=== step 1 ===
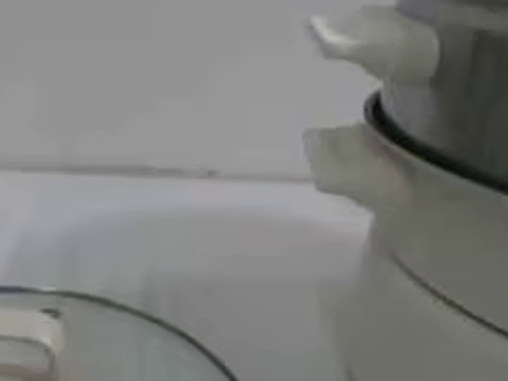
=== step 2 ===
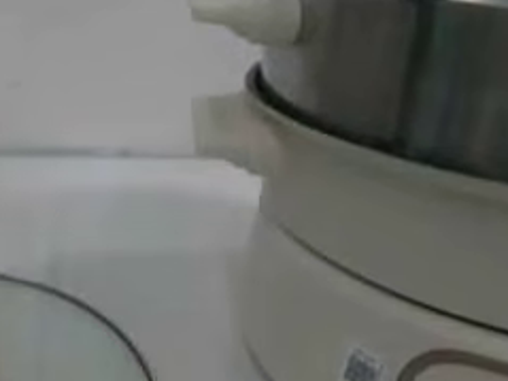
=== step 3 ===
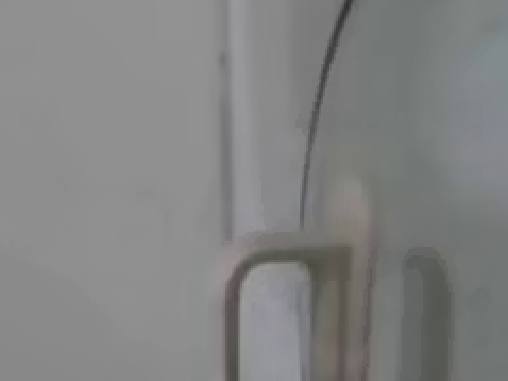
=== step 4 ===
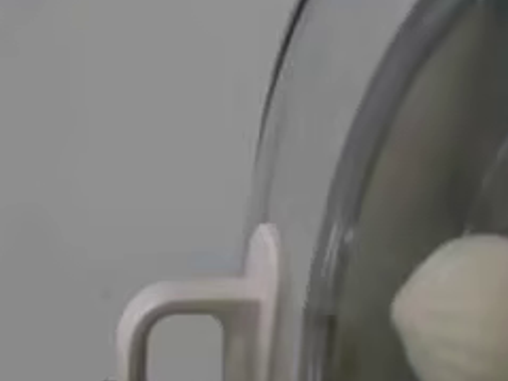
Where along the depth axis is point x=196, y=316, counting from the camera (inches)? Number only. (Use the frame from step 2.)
17.1

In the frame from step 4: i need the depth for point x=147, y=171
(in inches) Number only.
21.9

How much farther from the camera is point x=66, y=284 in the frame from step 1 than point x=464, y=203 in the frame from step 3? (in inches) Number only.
10.0

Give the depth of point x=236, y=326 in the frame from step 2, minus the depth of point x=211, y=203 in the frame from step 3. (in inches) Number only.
-7.6

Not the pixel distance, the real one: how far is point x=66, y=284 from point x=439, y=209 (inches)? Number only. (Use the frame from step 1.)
10.5

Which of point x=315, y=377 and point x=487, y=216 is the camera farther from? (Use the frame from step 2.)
point x=315, y=377

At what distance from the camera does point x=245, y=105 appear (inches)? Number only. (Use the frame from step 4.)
22.3

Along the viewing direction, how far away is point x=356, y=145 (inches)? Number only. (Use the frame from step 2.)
11.2

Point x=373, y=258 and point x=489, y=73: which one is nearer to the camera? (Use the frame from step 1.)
point x=489, y=73

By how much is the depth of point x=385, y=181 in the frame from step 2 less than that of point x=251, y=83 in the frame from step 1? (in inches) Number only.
15.8

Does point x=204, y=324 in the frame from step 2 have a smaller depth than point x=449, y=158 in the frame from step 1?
no

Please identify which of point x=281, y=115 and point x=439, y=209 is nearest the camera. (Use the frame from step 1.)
point x=439, y=209

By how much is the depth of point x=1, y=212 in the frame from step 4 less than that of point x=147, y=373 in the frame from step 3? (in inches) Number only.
3.4

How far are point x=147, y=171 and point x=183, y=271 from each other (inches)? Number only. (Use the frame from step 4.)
3.4

